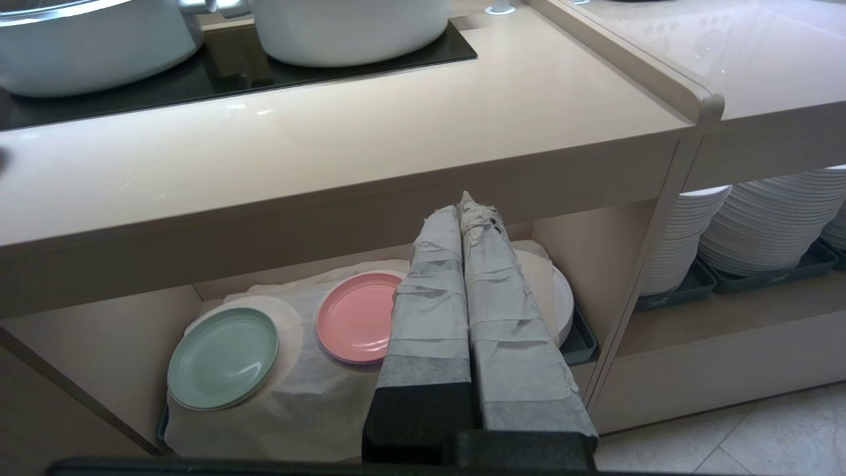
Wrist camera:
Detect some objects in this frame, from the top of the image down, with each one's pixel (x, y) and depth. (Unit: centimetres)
1. silver cooking pot: [309, 33], 59.3 cm
2. silver cooking pot: [48, 47], 57.0 cm
3. black cooktop: [231, 61], 69.8 cm
4. dark gray tray: [819, 260], 89.6 cm
5. dark gray tray: [698, 282], 88.2 cm
6. white plate: [564, 299], 80.7 cm
7. pink plate: [353, 320], 79.9 cm
8. dark gray tray: [580, 346], 78.1 cm
9. green plate: [229, 355], 76.4 cm
10. white cloth: [318, 410], 72.1 cm

